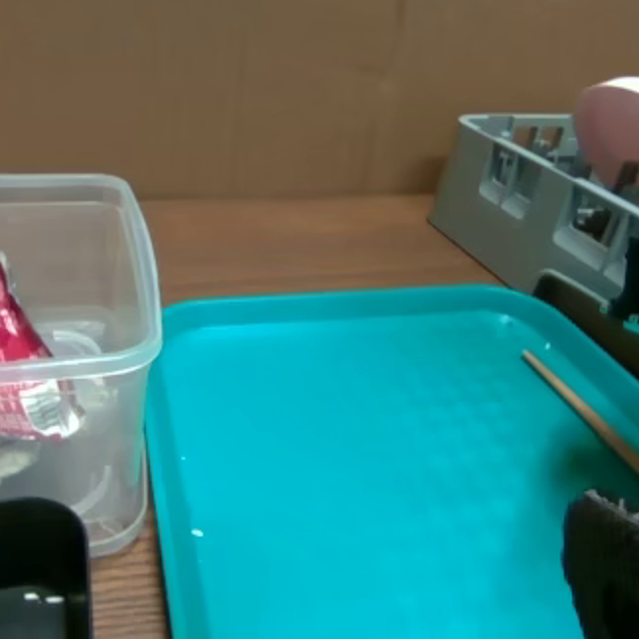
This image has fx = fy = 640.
Query: Horizontal alignment with the chopstick requires moving which way, left or right? Reply in plain English.
Result: Looks like right.
Query: Would a 9.2 cm advance of the TCP along its approach vector fall short of the chopstick? (Y/N)
Result: Y
